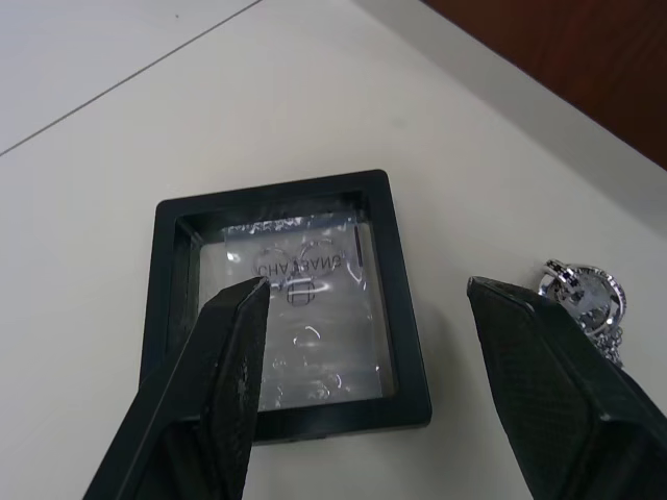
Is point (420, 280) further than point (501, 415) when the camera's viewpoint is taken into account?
Yes

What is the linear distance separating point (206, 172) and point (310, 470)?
102mm

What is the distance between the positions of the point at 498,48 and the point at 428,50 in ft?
0.09

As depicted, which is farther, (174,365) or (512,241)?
(512,241)

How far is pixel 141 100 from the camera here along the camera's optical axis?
0.553ft

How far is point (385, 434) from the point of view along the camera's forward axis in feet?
0.34

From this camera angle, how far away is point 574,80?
14.0cm

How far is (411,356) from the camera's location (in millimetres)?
99

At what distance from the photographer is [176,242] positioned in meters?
0.12

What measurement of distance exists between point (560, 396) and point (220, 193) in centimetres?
9.9

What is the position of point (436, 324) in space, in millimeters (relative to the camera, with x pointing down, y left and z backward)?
(21, -29, -115)

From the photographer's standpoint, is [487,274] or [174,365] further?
[487,274]

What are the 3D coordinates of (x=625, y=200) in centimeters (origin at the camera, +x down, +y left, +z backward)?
(-1.6, -9.2, -12.8)

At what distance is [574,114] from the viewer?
14.6 cm

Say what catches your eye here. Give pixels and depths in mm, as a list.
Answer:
- display case (291, 301): 116 mm

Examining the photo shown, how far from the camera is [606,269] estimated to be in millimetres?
118

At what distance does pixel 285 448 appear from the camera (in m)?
0.10

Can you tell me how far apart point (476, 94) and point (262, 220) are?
95mm
